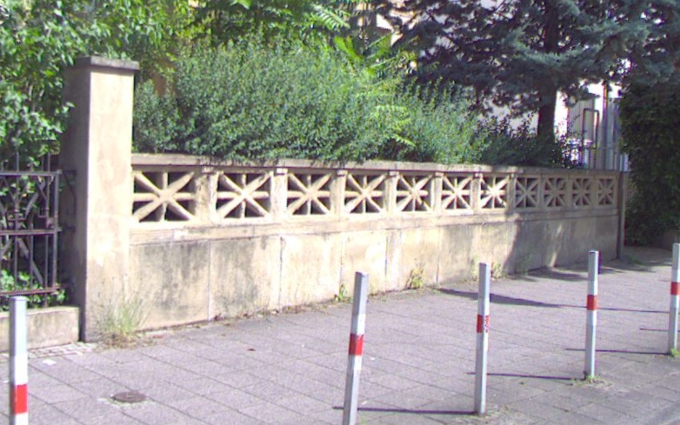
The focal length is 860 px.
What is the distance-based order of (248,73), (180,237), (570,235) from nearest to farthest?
1. (180,237)
2. (248,73)
3. (570,235)

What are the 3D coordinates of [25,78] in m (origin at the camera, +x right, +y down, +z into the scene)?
(-2.33, -0.95, 6.13)

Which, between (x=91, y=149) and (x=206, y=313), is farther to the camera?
(x=206, y=313)

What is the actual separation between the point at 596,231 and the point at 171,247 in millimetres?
8717

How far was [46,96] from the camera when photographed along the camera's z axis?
22.3ft

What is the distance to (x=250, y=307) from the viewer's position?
25.3ft

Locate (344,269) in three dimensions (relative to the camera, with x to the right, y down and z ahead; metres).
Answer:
(0.03, 0.55, 8.80)

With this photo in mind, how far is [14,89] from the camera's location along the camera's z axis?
242 inches

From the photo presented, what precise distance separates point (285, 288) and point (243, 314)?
2.21 feet

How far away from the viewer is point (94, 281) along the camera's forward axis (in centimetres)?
626

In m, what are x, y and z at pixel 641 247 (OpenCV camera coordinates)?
(5.30, 0.59, 16.34)

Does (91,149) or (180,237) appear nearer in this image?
(91,149)

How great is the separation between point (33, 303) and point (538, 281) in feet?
22.5

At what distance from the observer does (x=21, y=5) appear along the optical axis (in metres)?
6.62

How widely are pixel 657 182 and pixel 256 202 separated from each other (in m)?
11.1

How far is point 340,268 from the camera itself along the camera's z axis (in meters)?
8.74

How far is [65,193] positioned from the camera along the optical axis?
637 centimetres

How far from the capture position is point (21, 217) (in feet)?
20.8

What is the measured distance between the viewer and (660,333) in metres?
8.20

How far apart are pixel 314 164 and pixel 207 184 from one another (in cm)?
144

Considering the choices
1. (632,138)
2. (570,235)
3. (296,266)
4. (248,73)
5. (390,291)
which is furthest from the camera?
(632,138)

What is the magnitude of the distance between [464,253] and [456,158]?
1111mm
